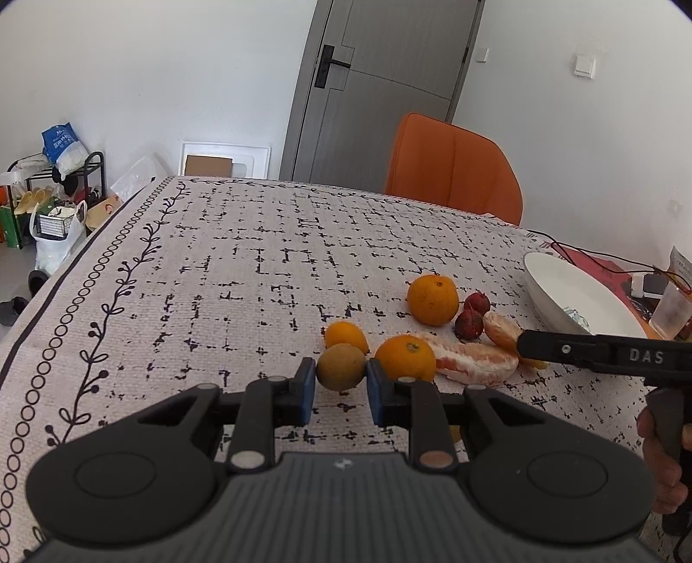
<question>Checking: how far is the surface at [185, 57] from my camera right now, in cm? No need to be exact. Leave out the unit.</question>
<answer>112</answer>
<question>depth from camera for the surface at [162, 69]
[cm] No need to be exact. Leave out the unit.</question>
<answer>112</answer>
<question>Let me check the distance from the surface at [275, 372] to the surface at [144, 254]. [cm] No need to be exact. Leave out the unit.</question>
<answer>17</answer>
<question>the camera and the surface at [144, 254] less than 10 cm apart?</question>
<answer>no</answer>
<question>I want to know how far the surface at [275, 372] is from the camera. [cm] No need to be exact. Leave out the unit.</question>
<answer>18</answer>
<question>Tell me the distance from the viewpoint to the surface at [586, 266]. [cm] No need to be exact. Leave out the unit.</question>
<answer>56</answer>
